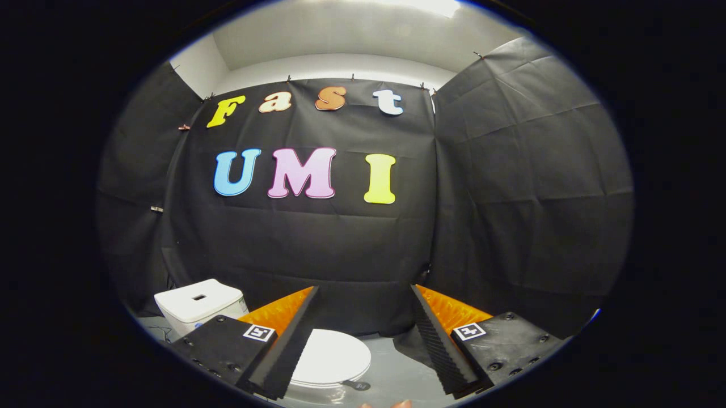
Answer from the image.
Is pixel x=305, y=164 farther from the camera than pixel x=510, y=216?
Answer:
Yes.
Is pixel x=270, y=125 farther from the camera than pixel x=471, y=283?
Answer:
Yes.
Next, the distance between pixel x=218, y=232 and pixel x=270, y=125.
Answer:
roughly 31.3 inches
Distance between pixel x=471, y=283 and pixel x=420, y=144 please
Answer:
~35.8 inches
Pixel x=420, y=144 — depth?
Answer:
Its depth is about 40.2 inches.
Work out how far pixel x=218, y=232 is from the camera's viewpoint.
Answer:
The camera is 31.3 inches from pixel x=218, y=232.
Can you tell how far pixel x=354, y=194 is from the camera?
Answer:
Roughly 36.6 inches.
